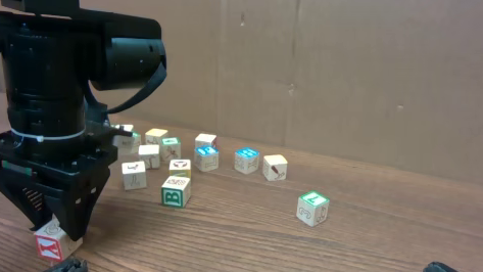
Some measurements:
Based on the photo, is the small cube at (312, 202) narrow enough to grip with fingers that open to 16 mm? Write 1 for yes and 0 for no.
0

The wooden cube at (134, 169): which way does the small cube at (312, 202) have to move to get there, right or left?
left

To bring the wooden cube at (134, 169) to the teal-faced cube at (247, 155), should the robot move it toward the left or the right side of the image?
right

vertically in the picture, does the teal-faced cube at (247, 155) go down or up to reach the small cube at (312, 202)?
down

